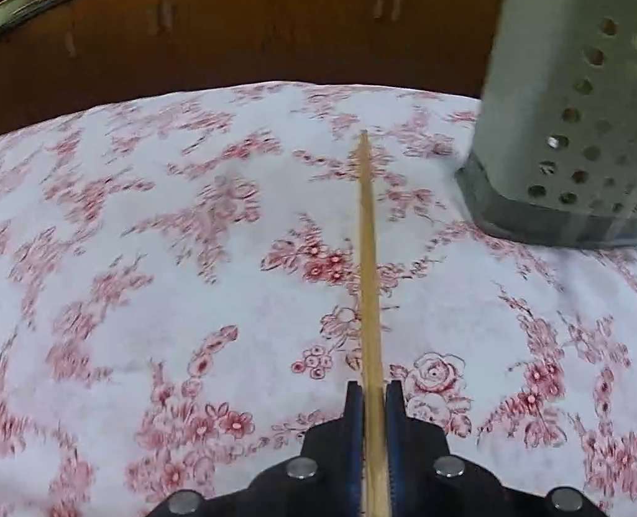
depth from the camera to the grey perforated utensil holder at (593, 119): 4.9 in.
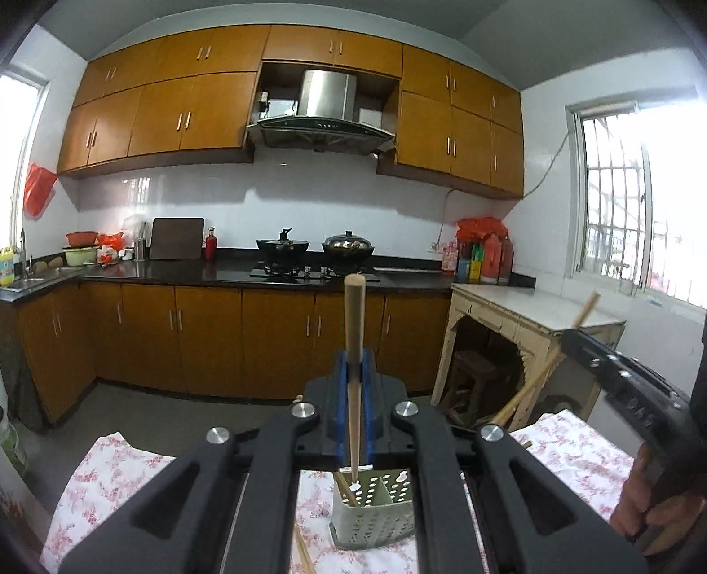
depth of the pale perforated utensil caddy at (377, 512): 9.5 in.
